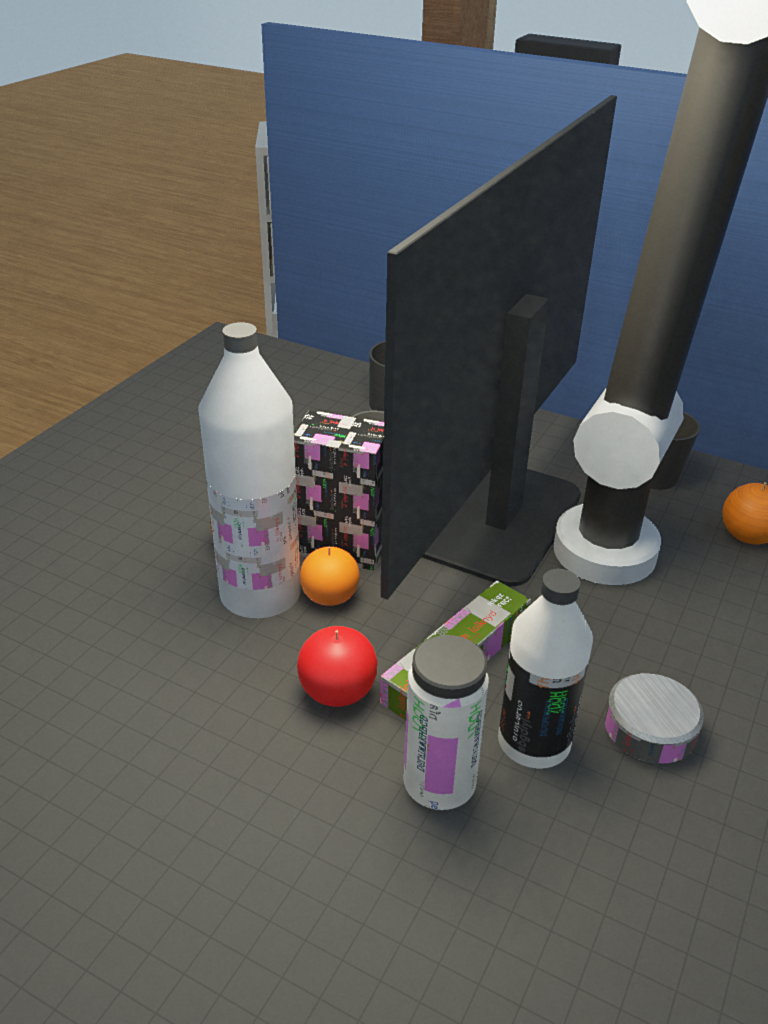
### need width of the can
Best guess: 8.2 centimeters.

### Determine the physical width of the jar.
That'd be about 6.1 centimeters.

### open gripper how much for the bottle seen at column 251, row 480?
My estimate is 8.4 centimeters.

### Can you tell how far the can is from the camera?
Estimated at 85.5 centimeters.

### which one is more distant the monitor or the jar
The monitor, I'd say.

